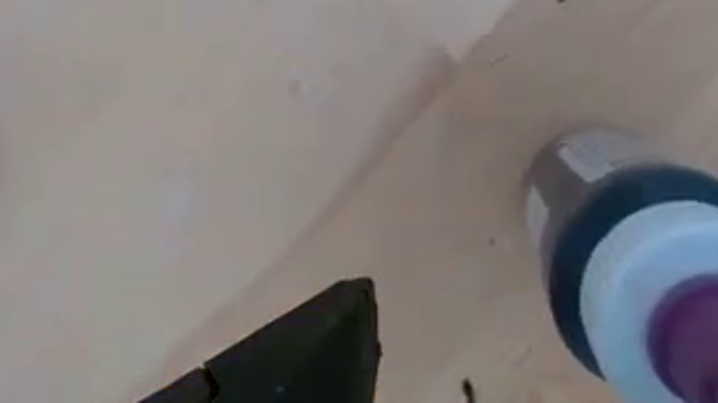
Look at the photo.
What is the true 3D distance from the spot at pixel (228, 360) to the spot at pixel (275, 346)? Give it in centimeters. 0.5 centimeters
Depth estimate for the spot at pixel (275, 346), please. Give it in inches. 3.3 inches
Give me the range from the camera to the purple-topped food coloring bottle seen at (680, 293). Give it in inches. 3.3 inches
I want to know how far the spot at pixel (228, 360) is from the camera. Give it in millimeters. 82 millimeters
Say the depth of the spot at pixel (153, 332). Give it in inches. 7.9 inches
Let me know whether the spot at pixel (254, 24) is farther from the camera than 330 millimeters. No
